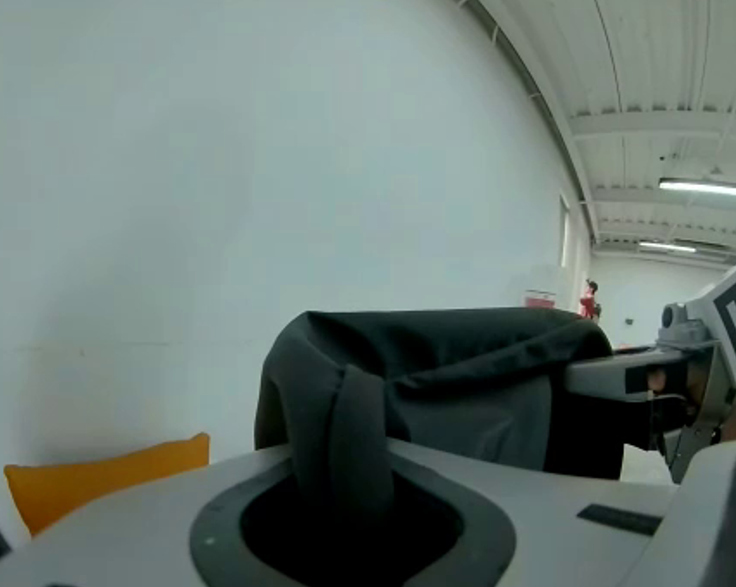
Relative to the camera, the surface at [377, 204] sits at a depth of 0.680 m.
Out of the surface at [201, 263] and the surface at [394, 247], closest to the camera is the surface at [201, 263].
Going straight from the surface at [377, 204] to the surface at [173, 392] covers 0.644 m.
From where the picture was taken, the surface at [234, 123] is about 0.422 m away.
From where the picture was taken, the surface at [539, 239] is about 1.709 m away.
